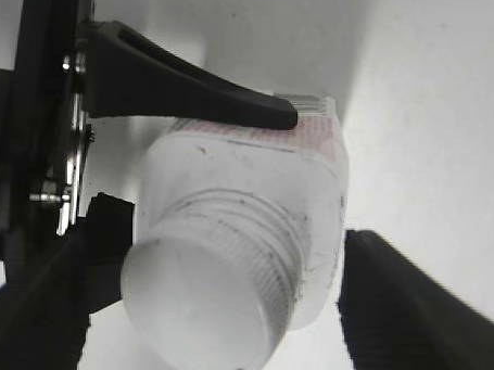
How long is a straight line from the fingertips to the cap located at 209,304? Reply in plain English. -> The Euclidean distance from the gripper fingertips to the cap located at 209,304 is 0.008m.
